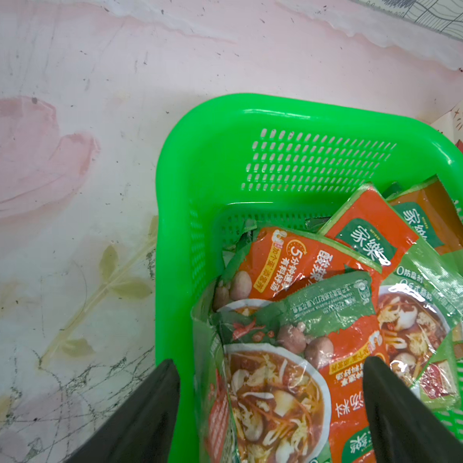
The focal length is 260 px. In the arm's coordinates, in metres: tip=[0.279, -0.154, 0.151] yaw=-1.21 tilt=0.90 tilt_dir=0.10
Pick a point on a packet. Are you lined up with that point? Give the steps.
Packet: pixel (297, 349)
Going straight down, the gripper lands at: (233, 359)
Gap right in the image: about 0.038 m
Gap up in the image: about 0.005 m
Image right, in the arm's axes = (cos(yaw), sin(yaw)) = (cos(-1.21), sin(-1.21)) = (0.353, -0.936)
Image up, in the arm's axes = (-sin(yaw), cos(yaw)) = (0.936, 0.353)
Move = gap right * image right + gap up * image up = 0.038 * (0.353, -0.936) + 0.005 * (0.936, 0.353) = (0.018, -0.034) m
Target = tip + move = (0.279, -0.154) + (0.018, -0.034) = (0.297, -0.188) m
Distance to move = sqrt(0.018^2 + (-0.034)^2) = 0.038 m
Lined up (within 0.02 m)? 0.038 >= 0.02, so no
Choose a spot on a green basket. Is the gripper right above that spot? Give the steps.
Green basket: pixel (259, 156)
Going straight down, the gripper lands at: (233, 359)
Gap right in the image: about 0.012 m
Gap up in the image: about 0.140 m
Image right, in the arm's axes = (cos(yaw), sin(yaw)) = (cos(-1.21), sin(-1.21)) = (0.353, -0.936)
Image up, in the arm's axes = (-sin(yaw), cos(yaw)) = (0.936, 0.353)
Move = gap right * image right + gap up * image up = 0.012 * (0.353, -0.936) + 0.140 * (0.936, 0.353) = (0.135, 0.038) m
Target = tip + move = (0.279, -0.154) + (0.135, 0.038) = (0.414, -0.116) m
Distance to move = sqrt(0.135^2 + 0.038^2) = 0.140 m
Lined up (within 0.02 m)? 0.140 >= 0.02, so no
